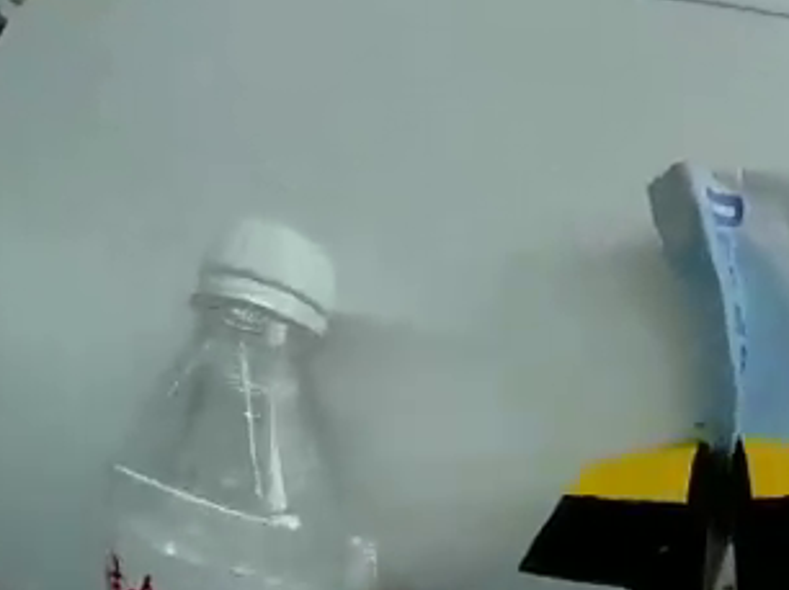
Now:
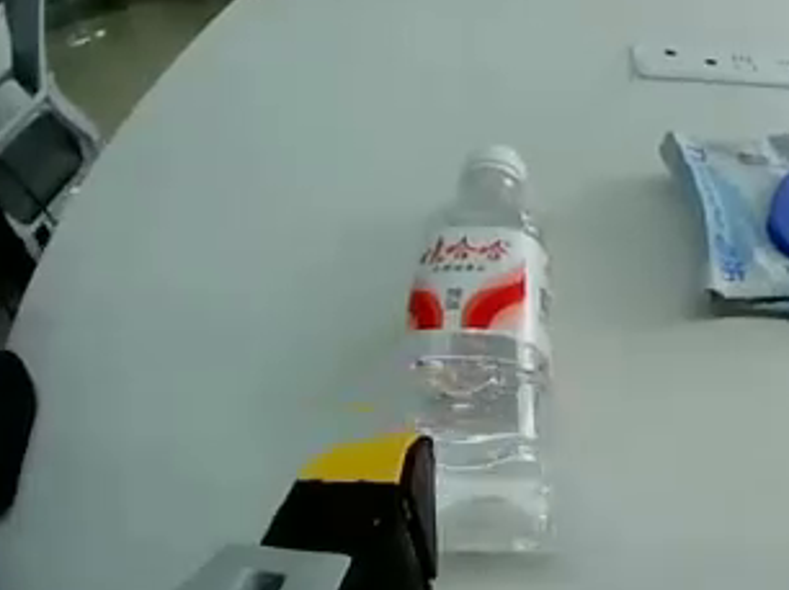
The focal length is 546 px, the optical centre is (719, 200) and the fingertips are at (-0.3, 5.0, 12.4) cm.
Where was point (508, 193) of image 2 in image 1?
[279, 363]
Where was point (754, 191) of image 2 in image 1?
out of view
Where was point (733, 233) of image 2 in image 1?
[763, 402]
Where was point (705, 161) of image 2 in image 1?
[740, 224]
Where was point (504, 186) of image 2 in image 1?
[264, 351]
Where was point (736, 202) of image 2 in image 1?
[784, 325]
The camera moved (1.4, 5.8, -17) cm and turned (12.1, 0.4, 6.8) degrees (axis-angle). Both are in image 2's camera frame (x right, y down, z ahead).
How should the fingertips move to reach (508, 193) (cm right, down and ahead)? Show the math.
Match in image 1: (279, 363)
Lens distortion: too large to triangulate
Depth by eye ≈ 23.1 cm
Right of the camera ≈ -9.4 cm
Down from the camera ≈ -0.3 cm
Offset = (right, down, depth) - fingertips = (-9.4, -0.3, 23.1) - (-0.3, 5.0, 12.4) = (-9.1, -5.3, 10.7) cm
Would closing now pinch that exact spot? no
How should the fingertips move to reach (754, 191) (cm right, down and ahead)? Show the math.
Match in image 1: out of view, so can't triangulate
Depth by eye ≈ 30.7 cm
Right of the camera = (x - centre x) · depth / focal length = (754 - 719) · 30.7 / 546 = 2.0 cm
Down from the camera = (y - centre y) · depth / focal length = (191 - 200) · 30.7 / 546 = -0.5 cm
Offset = (right, down, depth) - fingertips = (2.0, -0.5, 30.7) - (-0.3, 5.0, 12.4) = (2.3, -5.5, 18.3) cm
Would closing now pinch that exact spot? no
